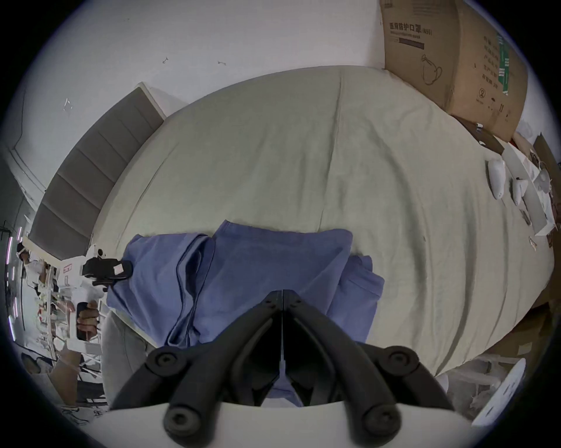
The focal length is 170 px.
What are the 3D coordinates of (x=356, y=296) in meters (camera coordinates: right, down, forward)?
(0.073, 0.070, 0.140)

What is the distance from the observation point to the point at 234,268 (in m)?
0.180

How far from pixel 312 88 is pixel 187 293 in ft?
2.032

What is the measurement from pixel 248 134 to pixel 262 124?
4.5 cm

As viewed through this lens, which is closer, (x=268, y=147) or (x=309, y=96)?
(x=268, y=147)

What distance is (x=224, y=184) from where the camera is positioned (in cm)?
27.0

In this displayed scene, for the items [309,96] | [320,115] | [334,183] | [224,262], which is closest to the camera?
[224,262]

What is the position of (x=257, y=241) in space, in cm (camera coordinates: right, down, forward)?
(-2.8, 2.1, 19.6)

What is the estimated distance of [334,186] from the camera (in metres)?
0.214

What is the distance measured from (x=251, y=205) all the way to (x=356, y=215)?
141 mm

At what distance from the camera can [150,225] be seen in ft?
0.924

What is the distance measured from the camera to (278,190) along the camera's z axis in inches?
9.16

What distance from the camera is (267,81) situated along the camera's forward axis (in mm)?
574

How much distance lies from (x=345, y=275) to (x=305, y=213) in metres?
0.090

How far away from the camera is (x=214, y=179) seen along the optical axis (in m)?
0.284

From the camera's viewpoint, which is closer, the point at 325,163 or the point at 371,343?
the point at 371,343

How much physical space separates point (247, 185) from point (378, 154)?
220 millimetres

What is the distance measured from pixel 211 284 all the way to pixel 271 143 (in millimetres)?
261

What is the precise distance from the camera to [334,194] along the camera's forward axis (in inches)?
8.18

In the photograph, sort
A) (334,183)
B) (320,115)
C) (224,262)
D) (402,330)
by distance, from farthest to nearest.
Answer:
(320,115), (334,183), (224,262), (402,330)

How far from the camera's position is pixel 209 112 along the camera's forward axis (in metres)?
0.522

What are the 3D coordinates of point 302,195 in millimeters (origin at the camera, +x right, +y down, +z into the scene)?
(29, -39, 219)

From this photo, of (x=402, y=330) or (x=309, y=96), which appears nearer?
(x=402, y=330)
